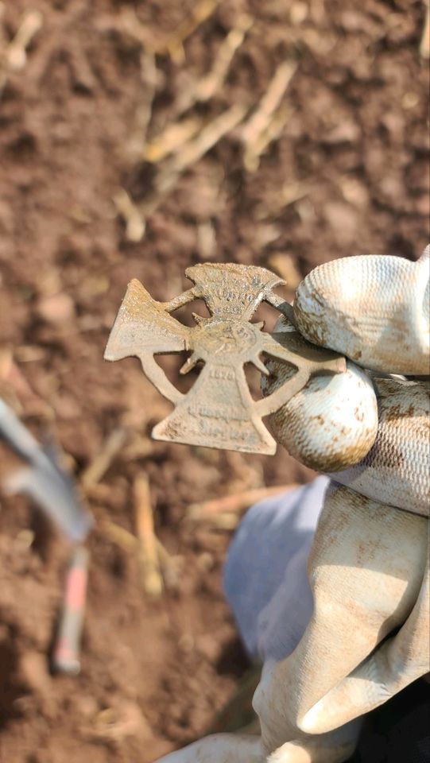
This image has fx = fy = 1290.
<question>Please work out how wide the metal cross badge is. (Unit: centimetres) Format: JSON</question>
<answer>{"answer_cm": 3.7}</answer>
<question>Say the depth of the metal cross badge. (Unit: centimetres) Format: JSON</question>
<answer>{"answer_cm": 24.0}</answer>
